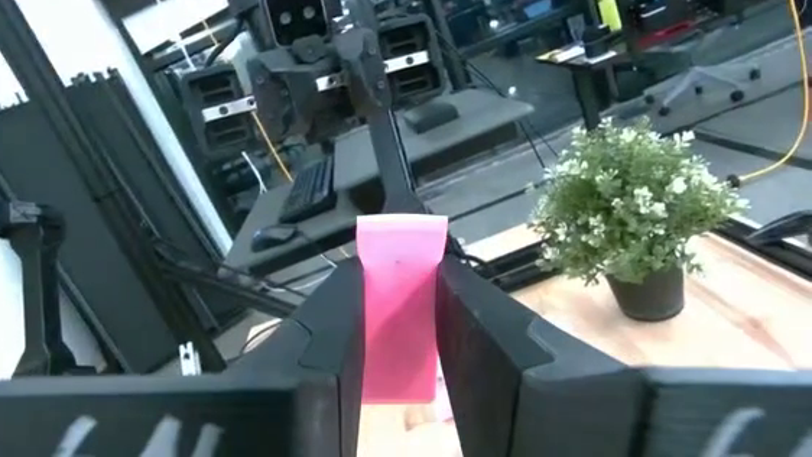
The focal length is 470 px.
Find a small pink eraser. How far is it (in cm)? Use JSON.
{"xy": [399, 239], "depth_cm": 9.9}
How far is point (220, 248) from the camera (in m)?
3.498
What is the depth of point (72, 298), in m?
2.722
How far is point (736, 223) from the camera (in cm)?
57.3
